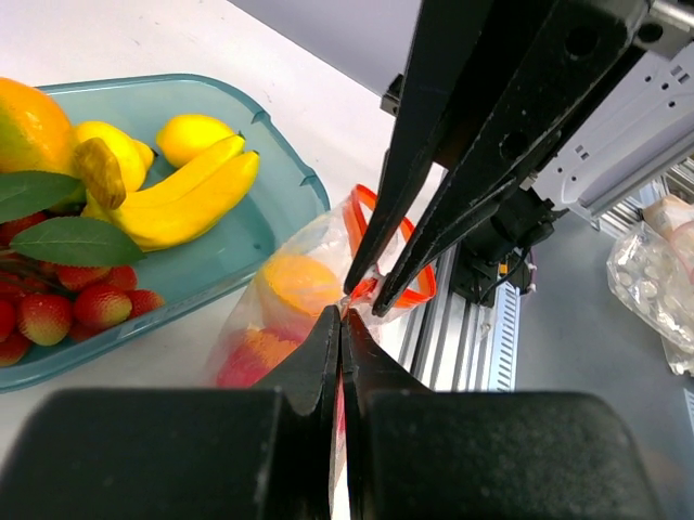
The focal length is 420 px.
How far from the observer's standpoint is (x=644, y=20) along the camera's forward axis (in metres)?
0.114

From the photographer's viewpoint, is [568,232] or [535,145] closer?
[535,145]

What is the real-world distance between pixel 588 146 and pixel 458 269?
0.217m

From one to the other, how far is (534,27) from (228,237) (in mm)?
401

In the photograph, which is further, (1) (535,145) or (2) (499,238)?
(2) (499,238)

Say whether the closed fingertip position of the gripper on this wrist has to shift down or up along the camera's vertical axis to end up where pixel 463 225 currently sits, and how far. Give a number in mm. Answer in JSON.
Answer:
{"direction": "up", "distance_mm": 36}

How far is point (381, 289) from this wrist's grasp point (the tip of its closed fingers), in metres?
0.024

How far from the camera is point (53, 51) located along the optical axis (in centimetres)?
50.6

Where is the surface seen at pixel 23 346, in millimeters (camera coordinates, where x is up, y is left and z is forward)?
(-62, 245, 314)

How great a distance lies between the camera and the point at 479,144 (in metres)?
0.136

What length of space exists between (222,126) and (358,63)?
43.5 centimetres

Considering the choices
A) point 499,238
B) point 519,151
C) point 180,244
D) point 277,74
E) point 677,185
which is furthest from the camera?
point 677,185

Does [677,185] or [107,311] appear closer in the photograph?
[107,311]

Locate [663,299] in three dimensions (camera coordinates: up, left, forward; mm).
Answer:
(-62, -548, 729)

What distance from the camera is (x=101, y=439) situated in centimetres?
3.0

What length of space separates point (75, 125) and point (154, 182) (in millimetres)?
92

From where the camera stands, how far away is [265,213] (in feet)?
1.676

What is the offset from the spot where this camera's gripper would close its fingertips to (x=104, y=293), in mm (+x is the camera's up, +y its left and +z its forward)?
(-3, 185, 172)

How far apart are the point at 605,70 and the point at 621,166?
30.01 inches

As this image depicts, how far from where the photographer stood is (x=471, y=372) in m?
0.518

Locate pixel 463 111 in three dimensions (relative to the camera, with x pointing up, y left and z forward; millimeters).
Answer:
(56, -42, 153)

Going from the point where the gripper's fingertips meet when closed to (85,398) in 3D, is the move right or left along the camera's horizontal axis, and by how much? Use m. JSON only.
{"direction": "left", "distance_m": 0.019}

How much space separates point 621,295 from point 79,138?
0.811 m

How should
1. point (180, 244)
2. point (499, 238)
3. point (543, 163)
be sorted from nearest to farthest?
point (543, 163), point (180, 244), point (499, 238)

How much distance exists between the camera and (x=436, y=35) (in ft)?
0.415

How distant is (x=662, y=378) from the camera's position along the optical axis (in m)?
0.666

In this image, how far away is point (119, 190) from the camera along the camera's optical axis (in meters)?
0.328
